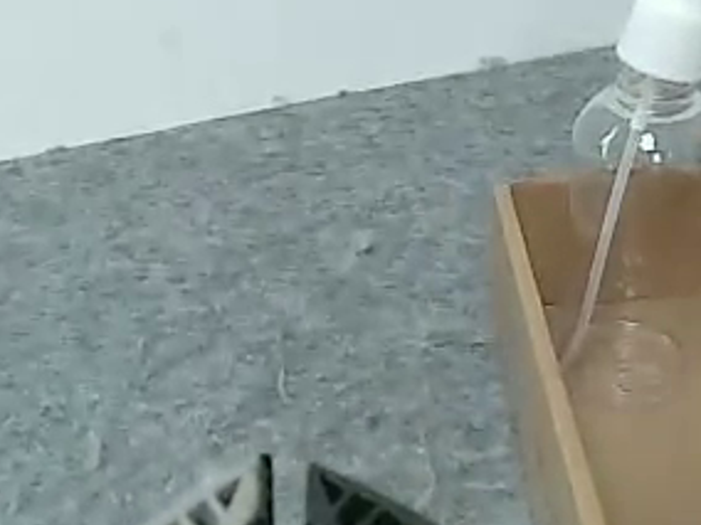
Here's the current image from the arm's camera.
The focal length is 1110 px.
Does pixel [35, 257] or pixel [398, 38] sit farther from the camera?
pixel [398, 38]
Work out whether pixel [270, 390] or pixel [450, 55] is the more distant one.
That's pixel [450, 55].
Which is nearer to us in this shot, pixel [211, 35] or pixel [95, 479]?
I'd say pixel [95, 479].
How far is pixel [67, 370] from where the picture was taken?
Looks like 12.5 in.
